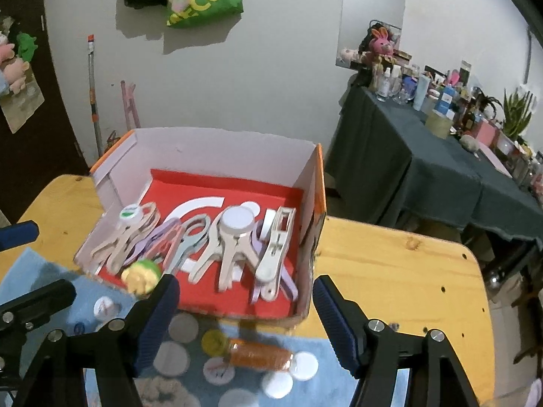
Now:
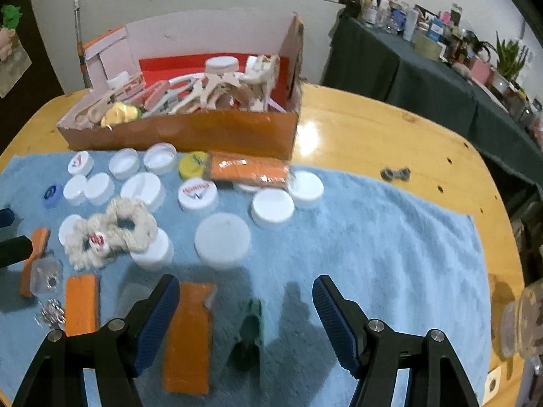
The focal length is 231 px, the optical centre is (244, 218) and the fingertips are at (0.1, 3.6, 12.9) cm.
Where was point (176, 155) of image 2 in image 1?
[198, 329]
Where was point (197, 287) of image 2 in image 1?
out of view
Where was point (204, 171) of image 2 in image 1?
[224, 354]
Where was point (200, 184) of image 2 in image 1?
[221, 364]
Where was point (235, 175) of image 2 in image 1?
[249, 365]
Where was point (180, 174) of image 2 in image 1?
[202, 350]
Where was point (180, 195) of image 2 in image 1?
[204, 371]
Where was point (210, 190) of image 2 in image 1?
[229, 371]
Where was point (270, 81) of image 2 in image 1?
[284, 253]
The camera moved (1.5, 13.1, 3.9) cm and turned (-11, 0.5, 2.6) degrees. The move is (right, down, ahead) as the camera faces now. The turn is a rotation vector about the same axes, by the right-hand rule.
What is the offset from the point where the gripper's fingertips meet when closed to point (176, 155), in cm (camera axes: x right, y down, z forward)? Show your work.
In image 1: (198, 329)
Lens distortion: too large to triangulate
Estimated depth ≈ 20.1 cm
Right of the camera ≈ -6.2 cm
Down from the camera ≈ -5.9 cm
Offset = (right, down, depth) - fingertips = (-6.2, -5.9, 20.1) - (0.1, 3.6, 12.9) = (-6.3, -9.5, 7.2) cm
Between the fingers? no
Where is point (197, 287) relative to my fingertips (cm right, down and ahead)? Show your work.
In image 1: out of view, so can't triangulate
Estimated depth ≈ 13.7 cm
Right of the camera ≈ -2.9 cm
Down from the camera ≈ 4.3 cm
Offset = (right, down, depth) - fingertips = (-2.9, 4.3, 13.7) - (0.1, 3.6, 12.9) = (-3.0, 0.7, 0.8) cm
Between the fingers? maybe
